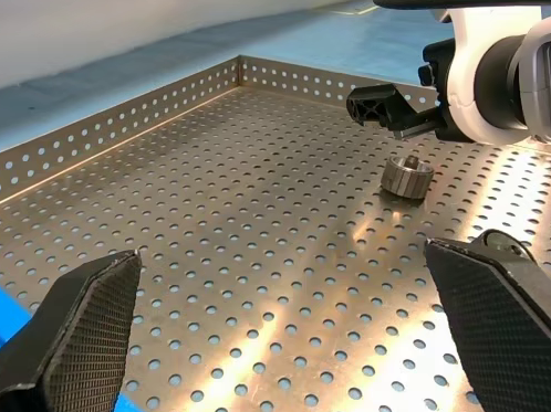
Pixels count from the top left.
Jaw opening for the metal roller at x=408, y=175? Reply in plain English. Around 3.4 cm across.
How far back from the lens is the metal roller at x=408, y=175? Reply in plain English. The metal roller at x=408, y=175 sits about 32.0 cm away.
